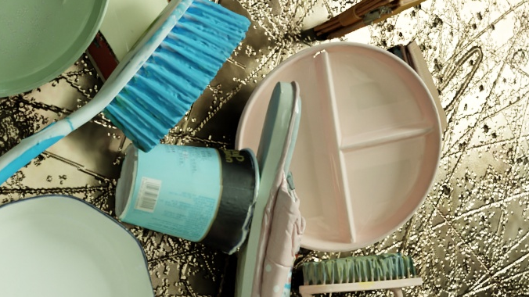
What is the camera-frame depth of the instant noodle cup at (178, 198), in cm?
71.0
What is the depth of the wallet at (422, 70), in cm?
84.4
